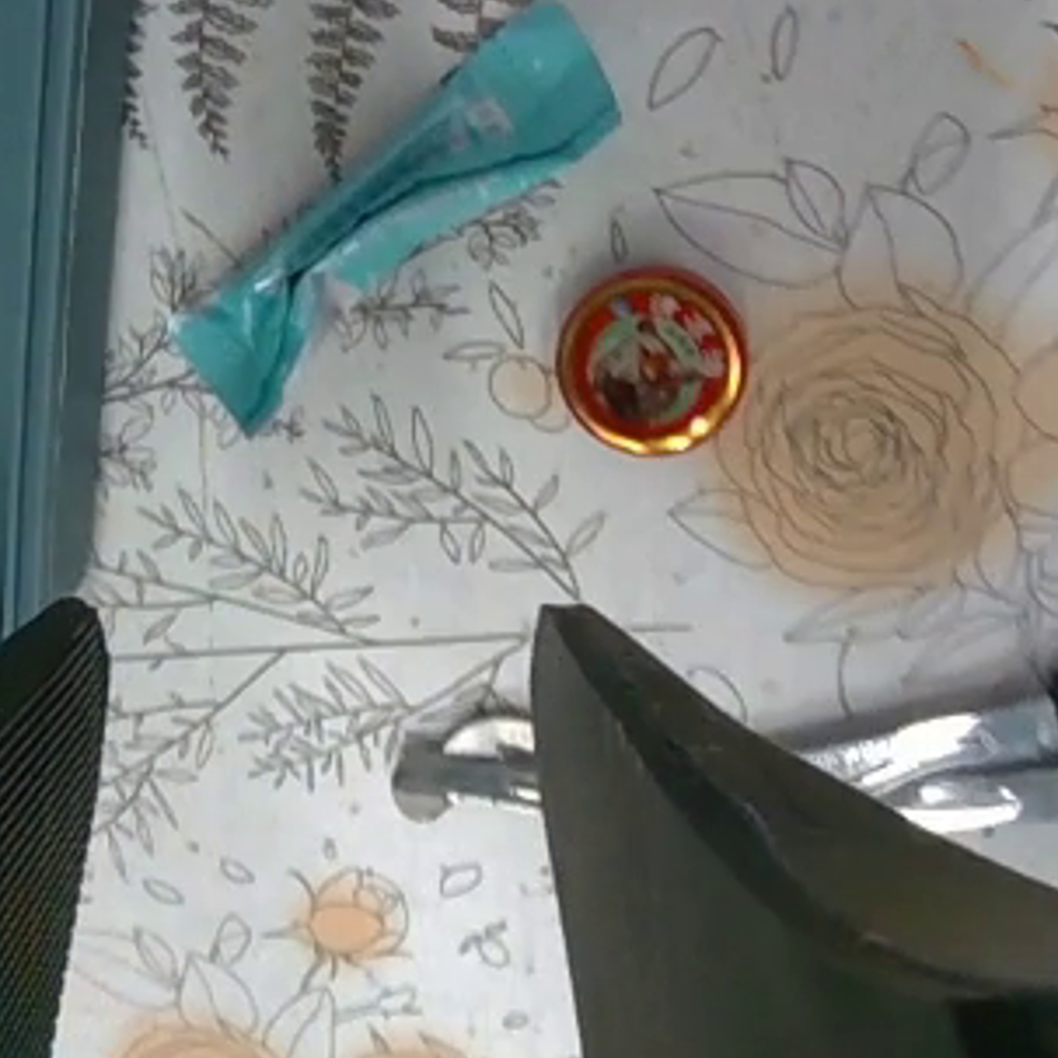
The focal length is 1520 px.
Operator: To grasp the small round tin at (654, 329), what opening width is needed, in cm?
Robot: 2.5 cm
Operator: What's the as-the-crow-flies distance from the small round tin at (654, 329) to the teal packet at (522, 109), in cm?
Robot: About 3.5 cm, straight-line.
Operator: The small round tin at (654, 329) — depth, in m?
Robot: It's about 0.204 m away.
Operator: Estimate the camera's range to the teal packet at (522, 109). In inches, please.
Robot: Somewhere near 8.0 in.
